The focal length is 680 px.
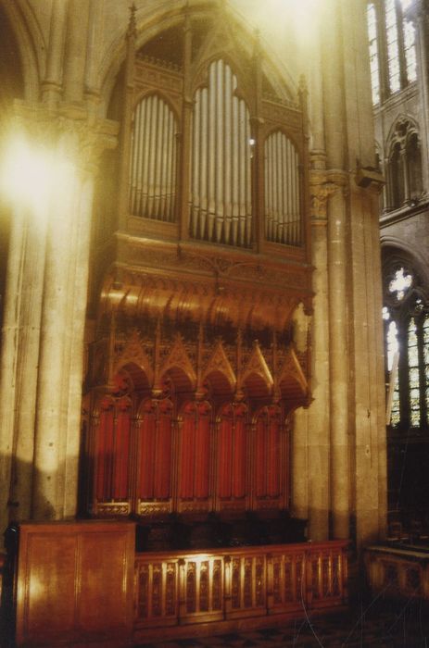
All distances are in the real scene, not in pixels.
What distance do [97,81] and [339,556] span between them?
773 centimetres

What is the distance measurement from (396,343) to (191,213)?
16.6 meters

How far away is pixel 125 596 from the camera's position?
7066mm

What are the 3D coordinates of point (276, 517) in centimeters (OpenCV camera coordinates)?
(102, 320, 1130)

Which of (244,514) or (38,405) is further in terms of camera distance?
(244,514)

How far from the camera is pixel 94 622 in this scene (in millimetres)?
6816

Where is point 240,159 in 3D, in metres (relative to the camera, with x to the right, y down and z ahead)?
(0.41, -2.63, 10.95)

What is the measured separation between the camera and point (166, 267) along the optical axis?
980 centimetres

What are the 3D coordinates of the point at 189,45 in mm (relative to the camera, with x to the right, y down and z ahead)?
(-394, -4380, 10773)

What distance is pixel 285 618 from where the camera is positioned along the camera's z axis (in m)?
8.57

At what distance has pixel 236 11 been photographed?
12.5m

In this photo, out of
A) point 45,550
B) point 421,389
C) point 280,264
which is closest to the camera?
point 45,550

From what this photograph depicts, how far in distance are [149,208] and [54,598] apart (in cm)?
547

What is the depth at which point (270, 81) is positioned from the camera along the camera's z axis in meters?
13.1

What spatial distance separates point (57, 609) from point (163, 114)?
7156 millimetres

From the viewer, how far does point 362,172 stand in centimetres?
1194

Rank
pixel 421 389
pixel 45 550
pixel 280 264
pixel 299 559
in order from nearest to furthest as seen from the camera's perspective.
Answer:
1. pixel 45 550
2. pixel 299 559
3. pixel 280 264
4. pixel 421 389

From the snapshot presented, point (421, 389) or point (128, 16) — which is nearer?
point (128, 16)

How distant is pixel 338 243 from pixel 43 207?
517cm

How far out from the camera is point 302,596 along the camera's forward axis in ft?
29.0

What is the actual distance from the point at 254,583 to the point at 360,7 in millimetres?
10756

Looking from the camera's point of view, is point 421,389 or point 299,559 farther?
point 421,389

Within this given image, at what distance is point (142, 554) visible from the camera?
7.68 meters
